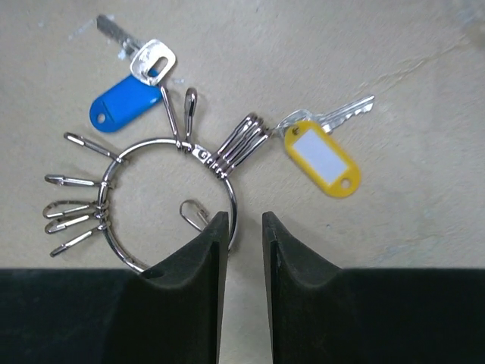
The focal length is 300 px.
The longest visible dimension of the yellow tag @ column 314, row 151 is 49 millimeters.
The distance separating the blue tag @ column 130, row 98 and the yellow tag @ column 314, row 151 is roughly 108 millimeters.
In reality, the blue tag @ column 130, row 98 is 22 millimeters wide.
